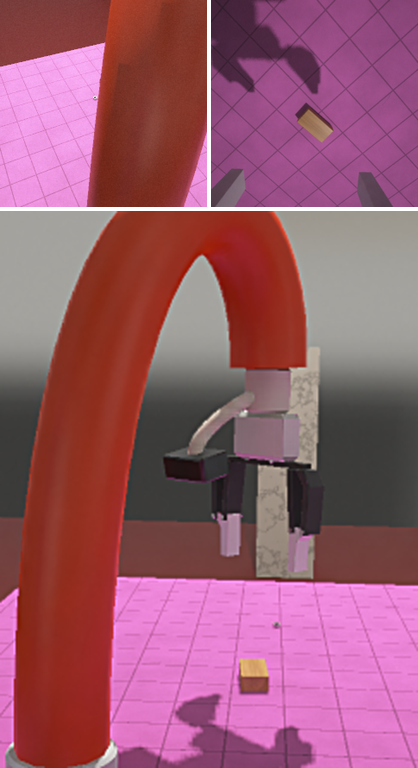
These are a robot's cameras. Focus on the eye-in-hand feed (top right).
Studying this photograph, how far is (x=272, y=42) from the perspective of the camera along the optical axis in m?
0.208

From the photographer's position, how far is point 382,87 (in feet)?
0.717

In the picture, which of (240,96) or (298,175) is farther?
(298,175)

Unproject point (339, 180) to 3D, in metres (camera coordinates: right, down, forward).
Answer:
(0.046, 0.143, 0.254)

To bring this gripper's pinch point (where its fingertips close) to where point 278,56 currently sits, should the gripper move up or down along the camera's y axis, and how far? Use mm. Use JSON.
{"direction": "up", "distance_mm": 132}

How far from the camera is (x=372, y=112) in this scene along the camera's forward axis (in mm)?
227

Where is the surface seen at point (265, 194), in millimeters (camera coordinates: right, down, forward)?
(-94, 176, 263)

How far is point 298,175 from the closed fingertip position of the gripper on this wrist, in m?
0.167

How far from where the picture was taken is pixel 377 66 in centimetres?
21.2

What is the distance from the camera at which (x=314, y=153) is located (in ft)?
0.800

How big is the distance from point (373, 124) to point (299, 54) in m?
0.168

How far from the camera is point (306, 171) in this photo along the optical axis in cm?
25.1

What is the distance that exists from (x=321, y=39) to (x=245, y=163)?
0.253m

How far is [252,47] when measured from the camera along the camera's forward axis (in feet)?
0.690

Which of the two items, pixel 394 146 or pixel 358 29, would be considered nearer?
pixel 358 29

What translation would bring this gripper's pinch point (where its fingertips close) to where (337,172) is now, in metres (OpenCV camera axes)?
(0.053, 0.067, 0.146)

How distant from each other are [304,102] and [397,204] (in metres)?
0.265

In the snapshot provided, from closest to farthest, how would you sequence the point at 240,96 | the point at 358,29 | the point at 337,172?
the point at 358,29
the point at 240,96
the point at 337,172

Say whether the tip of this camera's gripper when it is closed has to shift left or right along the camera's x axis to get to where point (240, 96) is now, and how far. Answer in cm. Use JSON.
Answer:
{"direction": "left", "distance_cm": 11.3}

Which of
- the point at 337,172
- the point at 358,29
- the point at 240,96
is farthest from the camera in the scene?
the point at 337,172

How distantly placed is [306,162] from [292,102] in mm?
114

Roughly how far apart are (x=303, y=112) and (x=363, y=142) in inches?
4.58

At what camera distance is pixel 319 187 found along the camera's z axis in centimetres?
25.8

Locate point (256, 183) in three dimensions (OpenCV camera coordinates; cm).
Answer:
(-10.9, 15.1, 25.8)

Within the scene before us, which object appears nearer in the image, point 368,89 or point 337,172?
point 368,89

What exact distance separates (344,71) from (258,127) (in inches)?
6.75

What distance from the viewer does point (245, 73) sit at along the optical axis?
0.218 m
